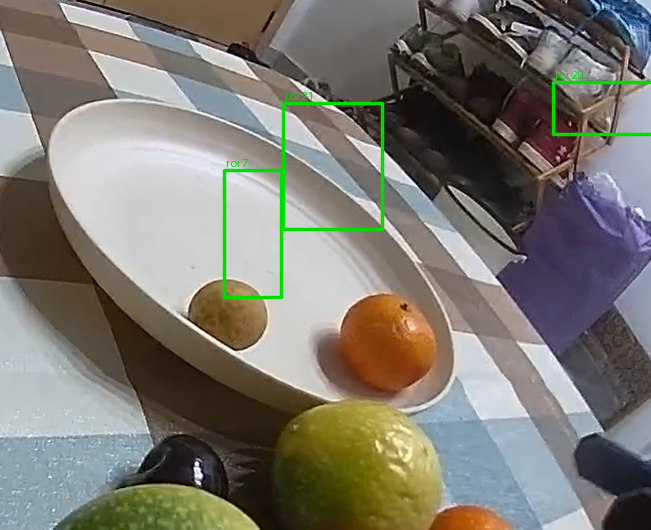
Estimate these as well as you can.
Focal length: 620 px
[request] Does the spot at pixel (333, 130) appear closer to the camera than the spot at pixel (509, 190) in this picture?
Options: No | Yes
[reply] Yes
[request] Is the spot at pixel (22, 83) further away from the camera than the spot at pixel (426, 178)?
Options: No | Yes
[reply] No
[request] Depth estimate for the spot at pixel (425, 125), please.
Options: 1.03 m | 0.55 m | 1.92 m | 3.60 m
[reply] 1.92 m
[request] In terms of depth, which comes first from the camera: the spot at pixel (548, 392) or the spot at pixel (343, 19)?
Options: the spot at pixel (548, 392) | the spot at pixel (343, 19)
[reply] the spot at pixel (548, 392)
